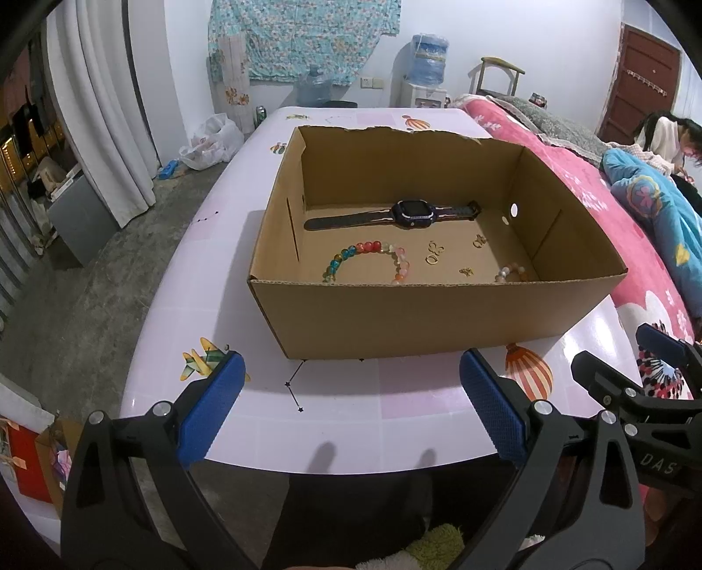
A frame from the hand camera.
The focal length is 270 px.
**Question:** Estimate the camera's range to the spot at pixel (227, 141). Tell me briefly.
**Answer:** Looking through the camera, the spot at pixel (227, 141) is about 1.38 m away.

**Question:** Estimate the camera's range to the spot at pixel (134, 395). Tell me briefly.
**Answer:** Looking through the camera, the spot at pixel (134, 395) is about 0.19 m away.

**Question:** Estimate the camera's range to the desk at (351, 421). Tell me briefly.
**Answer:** Looking through the camera, the desk at (351, 421) is about 0.19 m away.

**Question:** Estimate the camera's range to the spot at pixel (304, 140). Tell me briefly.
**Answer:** Looking through the camera, the spot at pixel (304, 140) is about 0.28 m away.

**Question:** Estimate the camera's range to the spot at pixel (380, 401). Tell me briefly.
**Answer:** Looking through the camera, the spot at pixel (380, 401) is about 0.21 m away.

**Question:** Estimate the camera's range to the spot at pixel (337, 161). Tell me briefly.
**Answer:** Looking through the camera, the spot at pixel (337, 161) is about 0.30 m away.

